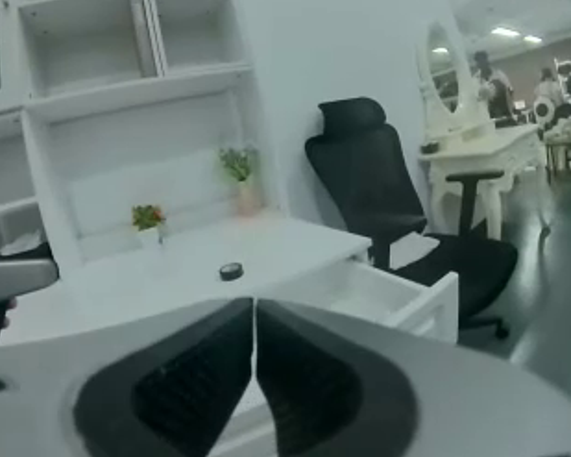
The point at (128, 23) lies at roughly 71.7 cm from the camera.
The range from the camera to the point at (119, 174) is 85.6 cm.
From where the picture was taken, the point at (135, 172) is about 88.1 cm away.
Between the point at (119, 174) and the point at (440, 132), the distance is 177.6 cm.
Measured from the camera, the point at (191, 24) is 84.6 cm away.
